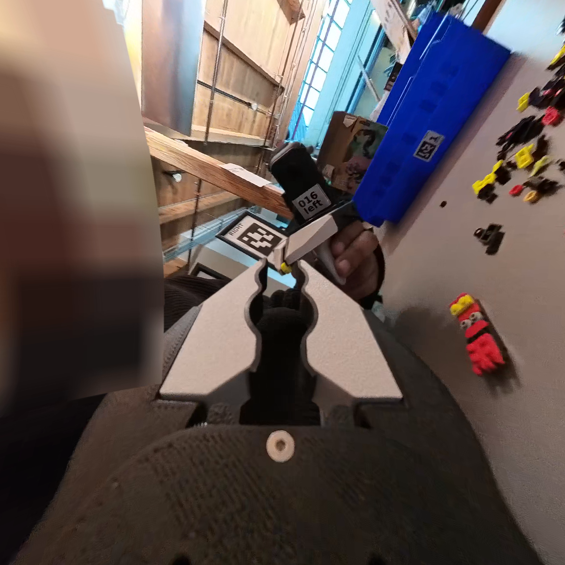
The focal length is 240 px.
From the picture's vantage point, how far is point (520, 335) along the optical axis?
130 millimetres

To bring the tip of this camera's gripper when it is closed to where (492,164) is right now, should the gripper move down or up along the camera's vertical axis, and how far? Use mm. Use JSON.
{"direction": "up", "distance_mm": 106}

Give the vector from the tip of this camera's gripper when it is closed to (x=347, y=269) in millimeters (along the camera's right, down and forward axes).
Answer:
(54, 3, 44)

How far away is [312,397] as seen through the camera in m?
0.08

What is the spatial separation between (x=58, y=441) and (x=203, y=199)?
510.2 cm

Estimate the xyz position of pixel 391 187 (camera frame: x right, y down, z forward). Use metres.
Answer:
(0.202, -0.176, 0.438)

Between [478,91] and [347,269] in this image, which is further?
[478,91]

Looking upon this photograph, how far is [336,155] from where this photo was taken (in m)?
0.56

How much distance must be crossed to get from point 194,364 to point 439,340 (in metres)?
0.20

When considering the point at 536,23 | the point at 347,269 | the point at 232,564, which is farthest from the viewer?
the point at 536,23

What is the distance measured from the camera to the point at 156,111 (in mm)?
2193

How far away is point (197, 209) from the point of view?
4409 mm

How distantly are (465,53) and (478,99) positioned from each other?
65mm

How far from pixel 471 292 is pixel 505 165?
5.11 inches

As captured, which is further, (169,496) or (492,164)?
(492,164)

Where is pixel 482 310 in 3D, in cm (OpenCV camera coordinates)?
(13.8, 1.9, 16.3)

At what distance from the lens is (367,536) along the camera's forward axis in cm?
3.9

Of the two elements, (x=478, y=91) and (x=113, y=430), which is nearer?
(x=113, y=430)

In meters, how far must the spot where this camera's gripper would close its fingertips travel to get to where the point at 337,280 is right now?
0.07

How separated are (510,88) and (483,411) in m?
0.37

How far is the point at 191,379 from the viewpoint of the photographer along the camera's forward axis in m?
0.07

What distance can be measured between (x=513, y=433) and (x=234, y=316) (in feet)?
0.46

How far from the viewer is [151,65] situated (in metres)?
2.02

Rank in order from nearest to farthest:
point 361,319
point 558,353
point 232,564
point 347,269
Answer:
1. point 232,564
2. point 361,319
3. point 558,353
4. point 347,269

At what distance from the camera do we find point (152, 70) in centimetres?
203.7

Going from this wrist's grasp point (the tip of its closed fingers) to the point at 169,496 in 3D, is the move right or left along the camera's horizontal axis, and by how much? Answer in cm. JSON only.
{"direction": "left", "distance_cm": 2.0}

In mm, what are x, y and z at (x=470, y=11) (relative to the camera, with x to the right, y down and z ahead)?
(531, -763, 668)
